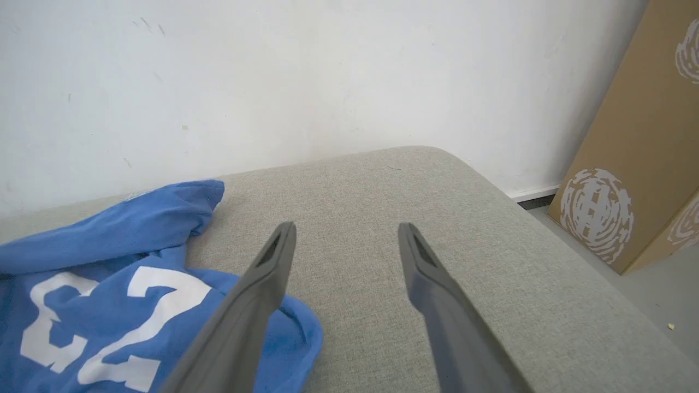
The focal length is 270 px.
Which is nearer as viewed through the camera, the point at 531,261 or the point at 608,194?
the point at 531,261

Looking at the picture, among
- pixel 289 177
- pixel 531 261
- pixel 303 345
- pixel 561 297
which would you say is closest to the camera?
pixel 303 345

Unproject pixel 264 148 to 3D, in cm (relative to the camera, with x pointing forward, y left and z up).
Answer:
(53.3, 16.4, 9.2)

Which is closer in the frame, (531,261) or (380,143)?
(531,261)

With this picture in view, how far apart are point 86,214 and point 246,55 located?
0.322 meters

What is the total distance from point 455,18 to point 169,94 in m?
0.503

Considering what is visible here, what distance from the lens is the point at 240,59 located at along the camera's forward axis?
433 mm

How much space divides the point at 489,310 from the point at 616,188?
615 millimetres

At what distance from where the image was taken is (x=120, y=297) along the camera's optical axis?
18.5 centimetres

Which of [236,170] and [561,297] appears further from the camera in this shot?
[236,170]

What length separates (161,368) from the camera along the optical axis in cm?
16.3

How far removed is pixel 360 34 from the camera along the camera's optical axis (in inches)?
17.63

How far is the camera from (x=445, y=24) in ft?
1.522

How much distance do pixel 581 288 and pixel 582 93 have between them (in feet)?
1.978

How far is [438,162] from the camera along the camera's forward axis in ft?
1.378

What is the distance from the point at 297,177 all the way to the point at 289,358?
0.252 metres

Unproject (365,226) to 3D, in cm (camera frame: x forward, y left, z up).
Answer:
(28.9, -1.9, -3.3)

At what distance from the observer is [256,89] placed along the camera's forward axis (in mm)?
466

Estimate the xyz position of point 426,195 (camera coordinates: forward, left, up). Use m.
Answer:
(0.338, -0.100, 0.000)

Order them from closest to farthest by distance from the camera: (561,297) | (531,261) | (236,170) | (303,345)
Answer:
(303,345)
(561,297)
(531,261)
(236,170)

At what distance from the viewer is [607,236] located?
0.613 m

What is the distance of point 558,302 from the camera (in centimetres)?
21.7

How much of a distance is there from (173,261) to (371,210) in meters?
0.198
